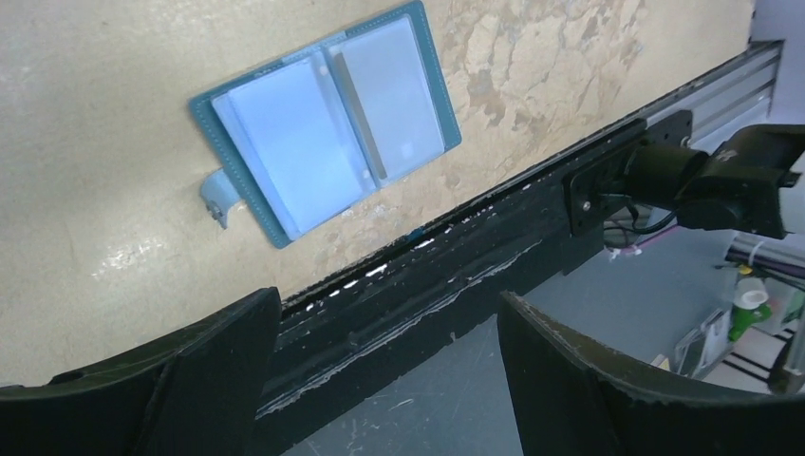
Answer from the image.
Need the left-right offset of the card holder located at (326, 123) wrt the fingertips. No need to be exact. Say it as you would aloud. Forty-three millimetres to the left
Moving forward 80 millimetres along where it's aimed, does the hand stay short of the card holder located at (326, 123)? Yes
